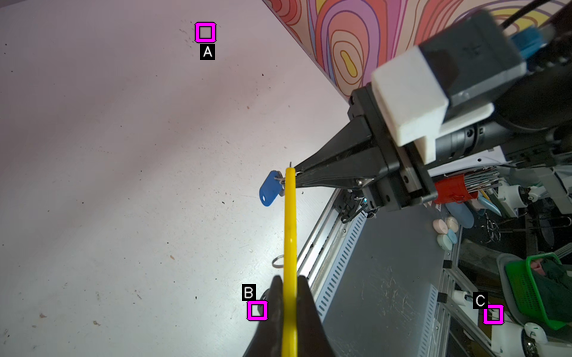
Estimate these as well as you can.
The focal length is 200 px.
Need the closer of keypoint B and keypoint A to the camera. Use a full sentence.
In the depth comparison of keypoint B and keypoint A, the closer one is keypoint B.
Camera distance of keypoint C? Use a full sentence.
From the lens, keypoint C is about 74.3 centimetres away.
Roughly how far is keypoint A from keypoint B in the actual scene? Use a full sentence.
The segment joining keypoint A and keypoint B has a length of 63.2 centimetres.
